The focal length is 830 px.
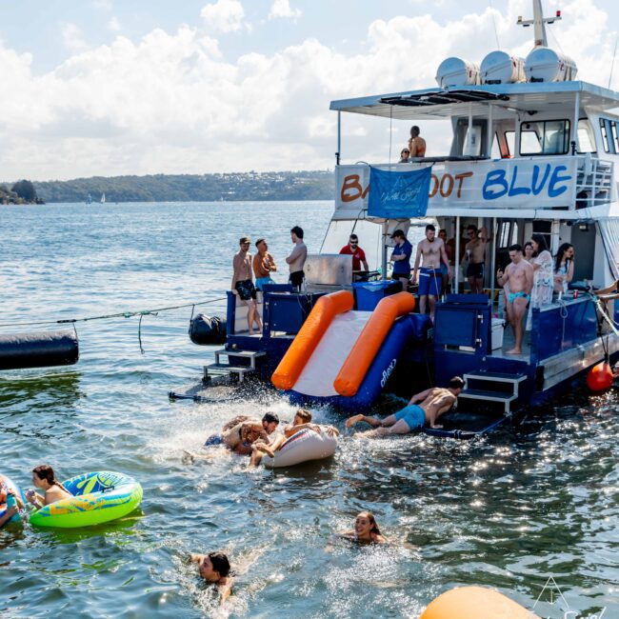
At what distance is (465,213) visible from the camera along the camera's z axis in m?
17.8

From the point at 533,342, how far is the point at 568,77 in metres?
7.32

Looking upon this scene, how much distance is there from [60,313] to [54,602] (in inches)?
1016

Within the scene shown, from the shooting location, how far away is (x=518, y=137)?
66.5 ft

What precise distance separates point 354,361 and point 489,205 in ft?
16.5

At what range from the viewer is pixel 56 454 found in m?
14.8

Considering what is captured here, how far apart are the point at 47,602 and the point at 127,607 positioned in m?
0.98

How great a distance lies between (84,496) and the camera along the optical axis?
1154 cm

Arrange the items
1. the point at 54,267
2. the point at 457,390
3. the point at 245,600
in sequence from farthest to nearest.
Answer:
1. the point at 54,267
2. the point at 457,390
3. the point at 245,600

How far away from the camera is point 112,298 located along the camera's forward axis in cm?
3959

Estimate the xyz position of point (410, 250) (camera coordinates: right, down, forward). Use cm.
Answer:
(224, -130, 1834)

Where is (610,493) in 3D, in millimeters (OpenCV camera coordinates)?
(4521, 2764, 12430)

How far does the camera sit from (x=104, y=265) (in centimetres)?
5806

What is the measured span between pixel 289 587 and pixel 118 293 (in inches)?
1323

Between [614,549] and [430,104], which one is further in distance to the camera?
[430,104]

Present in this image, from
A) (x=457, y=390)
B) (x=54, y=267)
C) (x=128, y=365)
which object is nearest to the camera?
(x=457, y=390)

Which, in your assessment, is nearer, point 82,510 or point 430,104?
point 82,510

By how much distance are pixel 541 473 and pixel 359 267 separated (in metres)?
7.85

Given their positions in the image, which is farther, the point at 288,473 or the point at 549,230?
the point at 549,230

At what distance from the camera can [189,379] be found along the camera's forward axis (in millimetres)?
21141

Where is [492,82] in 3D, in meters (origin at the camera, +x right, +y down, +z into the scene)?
(4.11, -5.10, 18.59)

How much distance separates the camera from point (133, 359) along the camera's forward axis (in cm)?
2412

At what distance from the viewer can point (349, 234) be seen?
20.2 m
